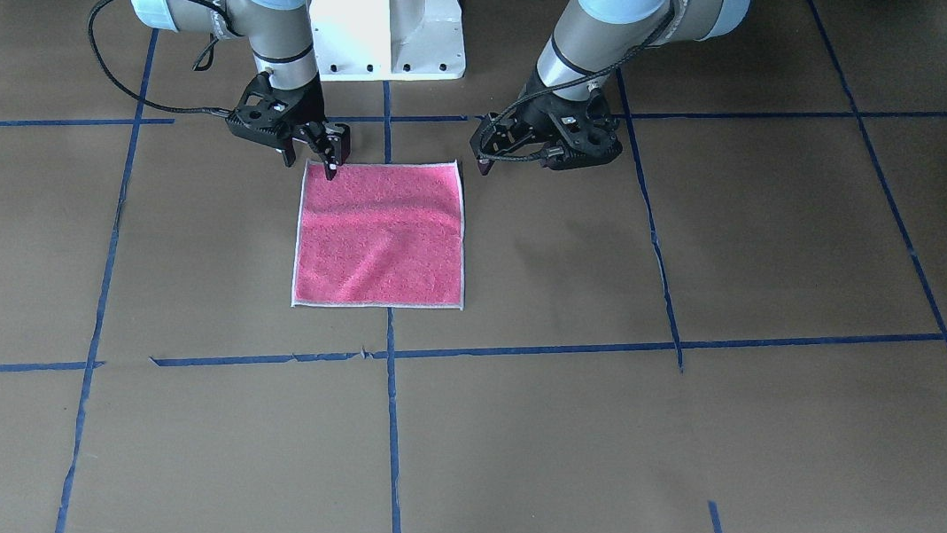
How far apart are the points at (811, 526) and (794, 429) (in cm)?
12.0
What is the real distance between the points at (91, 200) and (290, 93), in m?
0.387
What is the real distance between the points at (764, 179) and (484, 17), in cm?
55.1
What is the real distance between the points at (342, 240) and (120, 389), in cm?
35.7
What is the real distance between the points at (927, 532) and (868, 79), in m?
0.750
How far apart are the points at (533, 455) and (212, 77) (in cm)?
77.7
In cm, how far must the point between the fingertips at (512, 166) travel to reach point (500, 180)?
13.5
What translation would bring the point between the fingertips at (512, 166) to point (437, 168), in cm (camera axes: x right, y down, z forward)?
-10.1, -2.1, 13.4
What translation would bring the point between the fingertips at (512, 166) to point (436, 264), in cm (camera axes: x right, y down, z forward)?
-10.2, 13.1, 6.4
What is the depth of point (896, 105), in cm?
106.3
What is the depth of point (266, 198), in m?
0.927
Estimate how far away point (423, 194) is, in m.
0.938
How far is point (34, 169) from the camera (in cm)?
92.8
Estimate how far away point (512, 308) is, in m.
0.876
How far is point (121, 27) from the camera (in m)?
1.056
